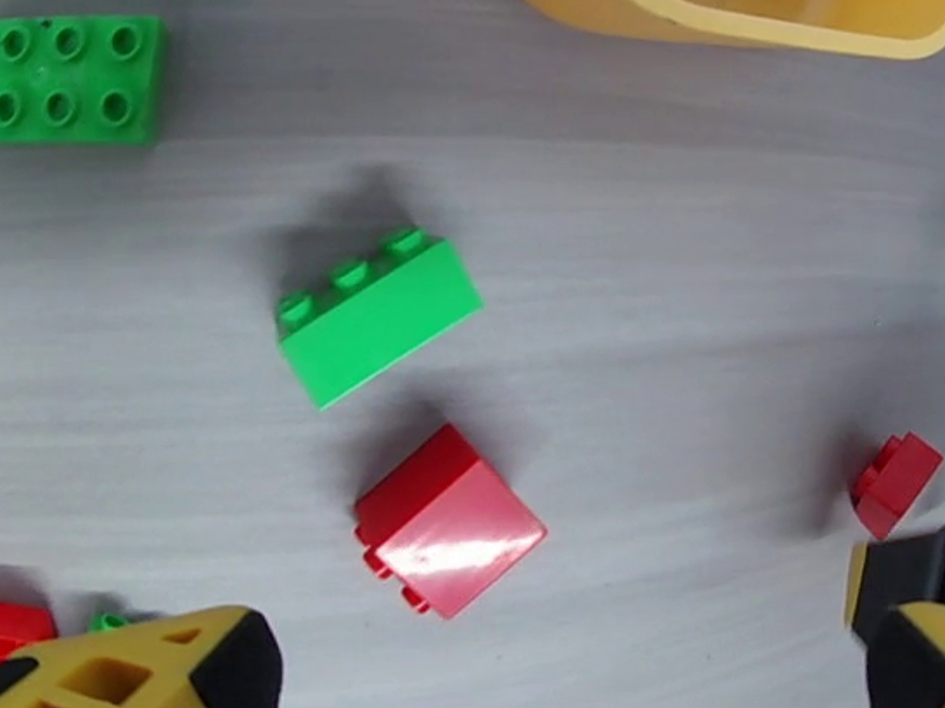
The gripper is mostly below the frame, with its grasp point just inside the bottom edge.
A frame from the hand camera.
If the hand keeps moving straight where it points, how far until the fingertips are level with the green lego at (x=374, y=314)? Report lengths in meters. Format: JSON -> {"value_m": 0.090}
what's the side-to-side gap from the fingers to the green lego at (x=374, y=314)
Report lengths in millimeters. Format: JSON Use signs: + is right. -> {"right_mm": -43}
